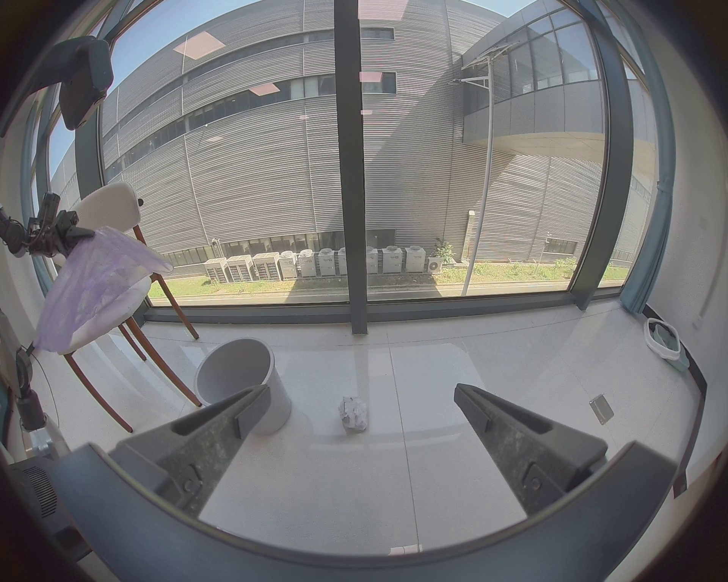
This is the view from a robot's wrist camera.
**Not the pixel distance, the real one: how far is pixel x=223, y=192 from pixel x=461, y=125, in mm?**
958 millimetres

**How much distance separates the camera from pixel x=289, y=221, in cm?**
73.6 centimetres

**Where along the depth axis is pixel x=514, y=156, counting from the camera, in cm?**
57.8 centimetres

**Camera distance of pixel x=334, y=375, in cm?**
65.8 centimetres

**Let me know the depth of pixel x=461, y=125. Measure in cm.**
53.9 centimetres

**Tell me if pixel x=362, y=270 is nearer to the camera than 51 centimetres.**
no

